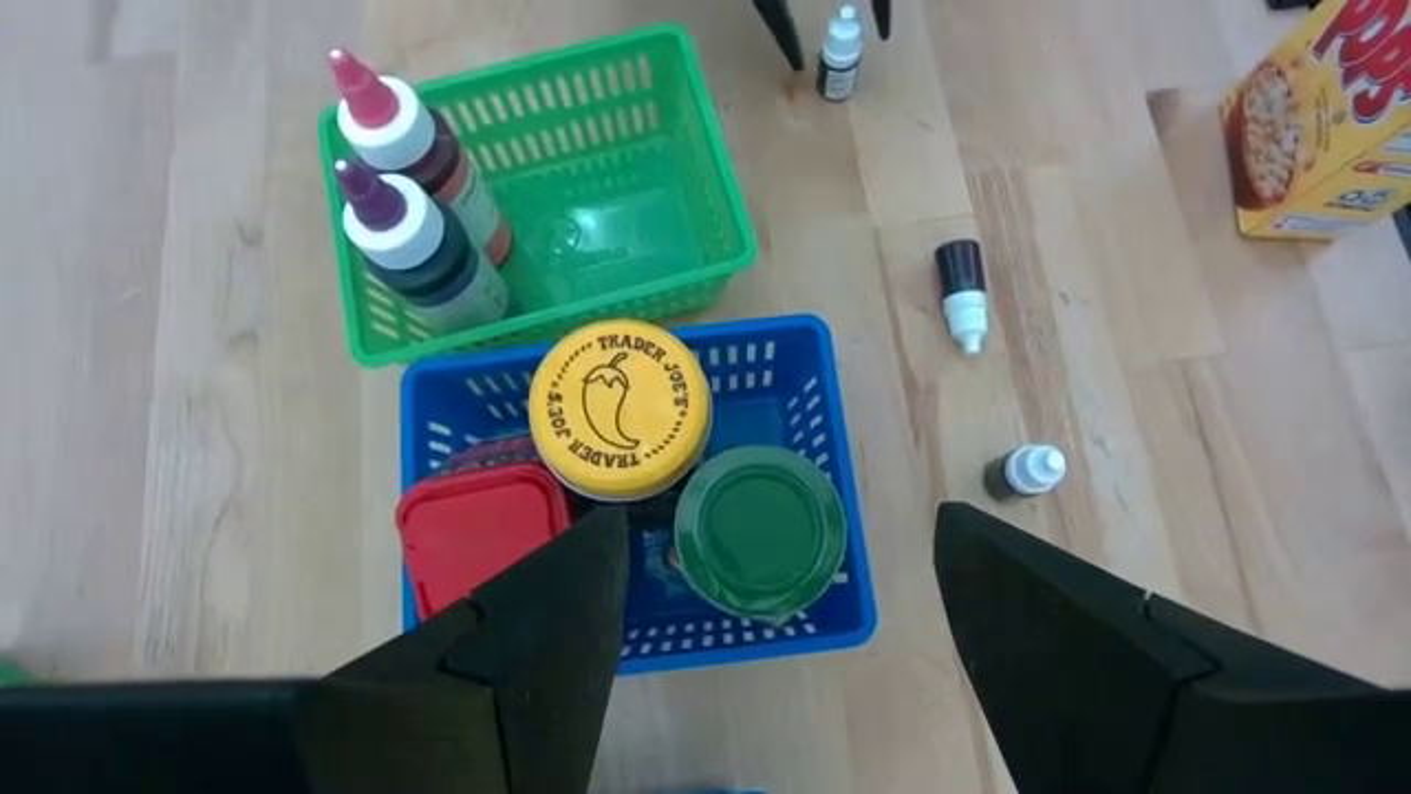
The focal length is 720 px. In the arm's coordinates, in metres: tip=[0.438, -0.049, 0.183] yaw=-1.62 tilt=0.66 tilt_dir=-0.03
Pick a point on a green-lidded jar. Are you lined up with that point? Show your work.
Green-lidded jar: at (759, 530)
Going straight down, the gripper lands at: (757, 570)
Offset right in the image ≈ 0.001 m
Offset up in the image ≈ 0.010 m
Image right, in the arm's axes = (cos(yaw), sin(yaw)) = (cos(-1.62), sin(-1.62)) = (-0.049, -0.999)
Image up, in the arm's axes = (-sin(yaw), cos(yaw)) = (0.999, -0.049)
Move = offset right × image right + offset up × image up = 0.001 × (-0.049, -0.999) + 0.010 × (0.999, -0.049) = (0.010, -0.001) m
Goal = tip + move = (0.438, -0.049) + (0.010, -0.001) = (0.448, -0.050) m
Distance to move = √(0.010² + (-0.001)²) = 0.010 m
Lined up (within 0.02 m)? 0.010 < 0.02, so yes
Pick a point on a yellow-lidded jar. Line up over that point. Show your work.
Yellow-lidded jar: at (625, 409)
Going straight down, the gripper lands at: (757, 570)
Offset right in the image ≈ -0.034 m
Offset up in the image ≈ 0.042 m
Image right, in the arm's axes = (cos(yaw), sin(yaw)) = (cos(-1.62), sin(-1.62)) = (-0.049, -0.999)
Image up, in the arm's axes = (-sin(yaw), cos(yaw)) = (0.999, -0.049)
Move = offset right × image right + offset up × image up = -0.034 × (-0.049, -0.999) + 0.042 × (0.999, -0.049) = (0.044, 0.032) m
Goal = tip + move = (0.438, -0.049) + (0.044, 0.032) = (0.482, -0.017) m
Distance to move = √(0.044² + 0.032²) = 0.054 m
Lined up before moving (within 0.02 m)? 0.054 ≥ 0.02, so no
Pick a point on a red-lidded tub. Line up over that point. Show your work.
Red-lidded tub: at (481, 541)
Going straight down, the gripper lands at: (757, 570)
Offset right in the image ≈ -0.075 m
Offset up in the image ≈ 0.009 m
Image right, in the arm's axes = (cos(yaw), sin(yaw)) = (cos(-1.62), sin(-1.62)) = (-0.049, -0.999)
Image up, in the arm's axes = (-sin(yaw), cos(yaw)) = (0.999, -0.049)
Move = offset right × image right + offset up × image up = -0.075 × (-0.049, -0.999) + 0.009 × (0.999, -0.049) = (0.013, 0.074) m
Goal = tip + move = (0.438, -0.049) + (0.013, 0.074) = (0.451, 0.025) m
Distance to move = √(0.013² + 0.074²) = 0.075 m
Lined up before moving (within 0.02 m)? 0.075 ≥ 0.02, so no
